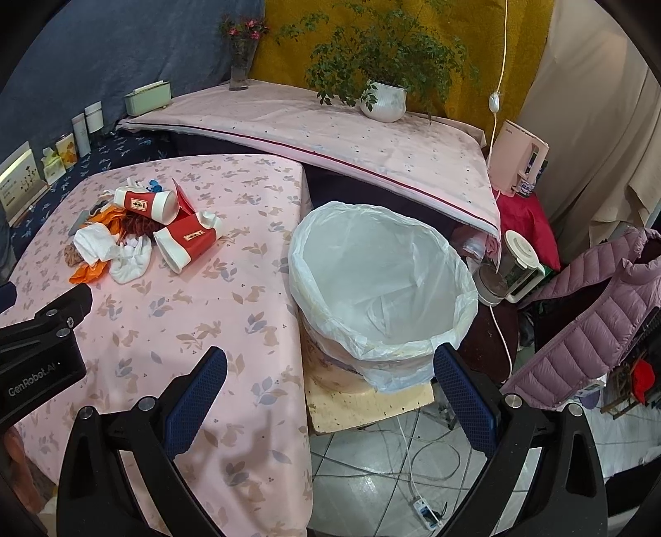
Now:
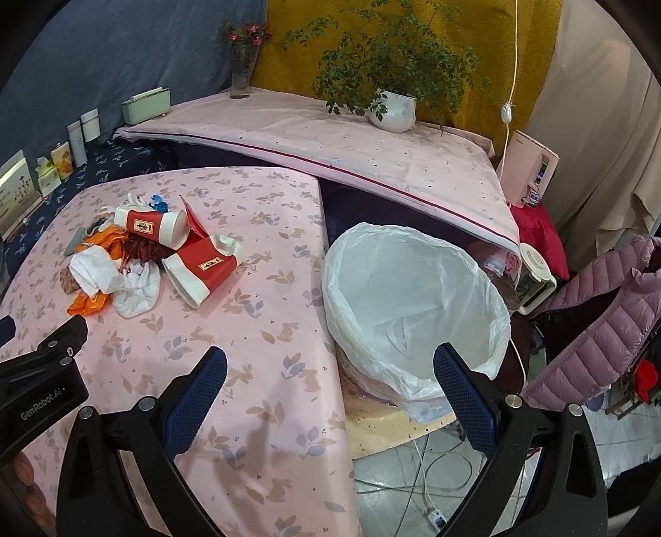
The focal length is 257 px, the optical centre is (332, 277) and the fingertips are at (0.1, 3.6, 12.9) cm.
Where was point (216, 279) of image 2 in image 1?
[196, 248]
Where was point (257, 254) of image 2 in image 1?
[237, 229]
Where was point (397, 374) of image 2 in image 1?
[346, 333]
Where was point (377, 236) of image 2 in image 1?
[348, 214]
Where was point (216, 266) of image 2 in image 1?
[198, 237]
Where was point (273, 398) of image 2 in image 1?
[236, 350]
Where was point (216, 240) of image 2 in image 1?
[200, 216]
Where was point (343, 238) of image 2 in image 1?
[313, 214]
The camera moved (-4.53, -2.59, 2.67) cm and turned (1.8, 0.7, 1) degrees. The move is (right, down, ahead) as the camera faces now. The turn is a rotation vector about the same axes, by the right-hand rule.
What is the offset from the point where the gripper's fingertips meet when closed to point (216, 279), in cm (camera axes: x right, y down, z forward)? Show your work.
In image 1: (196, 248)
Lens distortion: too large to triangulate
Estimated depth ≈ 24.9 cm
Right of the camera ≈ -12.1 cm
Down from the camera ≈ 0.2 cm
Offset = (right, down, depth) - fingertips = (-12.1, 0.2, 24.9) - (0.1, 3.6, 12.9) = (-12.2, -3.4, 12.0) cm
Between the fingers? no
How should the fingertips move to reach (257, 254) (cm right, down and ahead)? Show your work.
In image 1: (237, 229)
Lens distortion: too large to triangulate
Estimated depth ≈ 32.3 cm
Right of the camera ≈ -9.6 cm
Down from the camera ≈ -3.0 cm
Offset = (right, down, depth) - fingertips = (-9.6, -3.0, 32.3) - (0.1, 3.6, 12.9) = (-9.7, -6.6, 19.4) cm
Between the fingers? no
